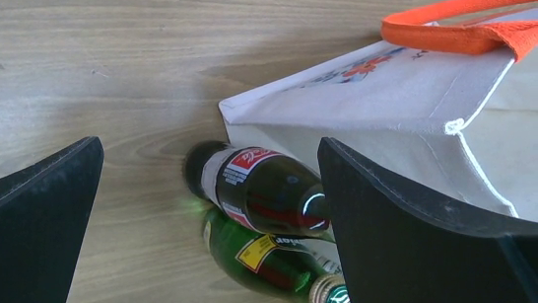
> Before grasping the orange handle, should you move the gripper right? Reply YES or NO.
YES
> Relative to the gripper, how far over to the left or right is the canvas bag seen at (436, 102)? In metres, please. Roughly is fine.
0.12m to the right
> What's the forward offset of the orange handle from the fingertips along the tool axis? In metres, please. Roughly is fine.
0.14m
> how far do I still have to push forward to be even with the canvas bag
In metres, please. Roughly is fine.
0.05m
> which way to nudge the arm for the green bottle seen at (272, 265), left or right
Right
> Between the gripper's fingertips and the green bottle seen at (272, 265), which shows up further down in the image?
The green bottle seen at (272, 265)
